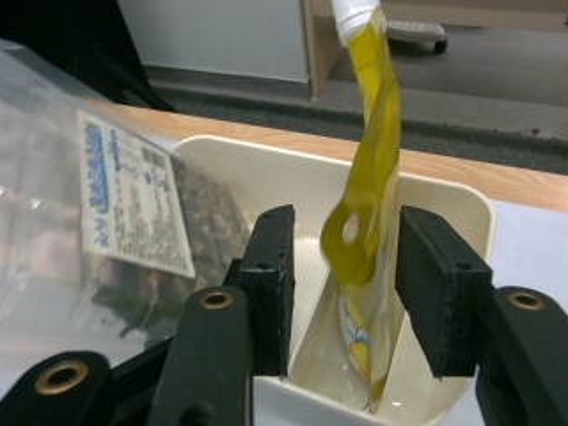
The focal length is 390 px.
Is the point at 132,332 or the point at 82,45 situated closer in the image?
the point at 132,332

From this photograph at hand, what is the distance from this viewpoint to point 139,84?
4.696 feet

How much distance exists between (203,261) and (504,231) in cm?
25.1

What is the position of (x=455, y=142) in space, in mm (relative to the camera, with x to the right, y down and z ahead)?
(577, -236, 1254)

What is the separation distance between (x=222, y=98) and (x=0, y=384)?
144.5cm

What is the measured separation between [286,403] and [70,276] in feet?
0.544

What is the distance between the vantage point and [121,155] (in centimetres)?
21.8

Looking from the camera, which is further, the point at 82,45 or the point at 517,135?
the point at 82,45

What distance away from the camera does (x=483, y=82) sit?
1.444 metres

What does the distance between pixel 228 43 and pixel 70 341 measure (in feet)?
4.963

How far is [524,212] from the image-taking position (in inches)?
12.76

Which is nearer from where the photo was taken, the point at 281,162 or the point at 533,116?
the point at 281,162

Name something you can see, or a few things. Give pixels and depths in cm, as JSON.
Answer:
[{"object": "tub", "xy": [471, 213], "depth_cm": 23.7}]

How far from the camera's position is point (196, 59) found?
1606mm

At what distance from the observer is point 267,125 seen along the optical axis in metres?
1.457

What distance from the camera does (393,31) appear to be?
5.238 ft

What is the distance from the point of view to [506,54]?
1552 millimetres

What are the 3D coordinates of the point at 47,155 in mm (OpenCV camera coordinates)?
(-105, -26, 180)
